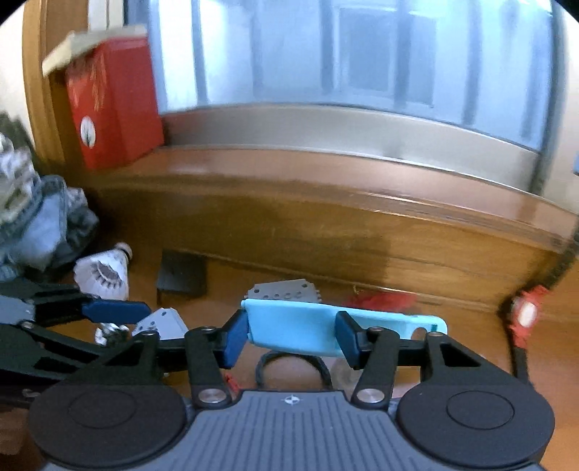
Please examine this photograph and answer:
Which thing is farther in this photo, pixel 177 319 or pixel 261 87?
pixel 261 87

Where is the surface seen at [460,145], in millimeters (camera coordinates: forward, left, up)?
(268, -206, 133)

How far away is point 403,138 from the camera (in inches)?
11.52

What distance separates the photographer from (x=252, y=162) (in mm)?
266

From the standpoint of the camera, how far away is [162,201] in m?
0.267

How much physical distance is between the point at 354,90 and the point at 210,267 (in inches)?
13.11

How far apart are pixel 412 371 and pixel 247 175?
215 mm

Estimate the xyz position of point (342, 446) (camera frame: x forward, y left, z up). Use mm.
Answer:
(42, -9, -37)

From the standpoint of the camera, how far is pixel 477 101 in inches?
11.66

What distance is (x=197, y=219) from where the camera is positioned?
26.7cm

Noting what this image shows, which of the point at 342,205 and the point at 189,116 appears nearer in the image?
the point at 342,205

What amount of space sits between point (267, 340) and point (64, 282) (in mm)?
322

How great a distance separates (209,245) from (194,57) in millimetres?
377

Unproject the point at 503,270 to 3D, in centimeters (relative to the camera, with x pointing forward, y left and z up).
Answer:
(19.2, -19.2, -1.6)

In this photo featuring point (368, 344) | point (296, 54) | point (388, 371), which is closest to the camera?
point (388, 371)

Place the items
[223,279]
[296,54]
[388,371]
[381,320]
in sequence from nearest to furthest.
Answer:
[388,371] < [381,320] < [223,279] < [296,54]

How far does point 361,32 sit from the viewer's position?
29.5 centimetres

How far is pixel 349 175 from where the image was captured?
0.231 metres

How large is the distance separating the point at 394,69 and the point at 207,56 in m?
0.323

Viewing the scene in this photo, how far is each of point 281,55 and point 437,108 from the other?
261 mm

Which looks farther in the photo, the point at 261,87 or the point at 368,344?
the point at 261,87

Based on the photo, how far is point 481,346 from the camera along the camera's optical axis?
0.612 feet

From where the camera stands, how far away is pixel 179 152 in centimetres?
32.1
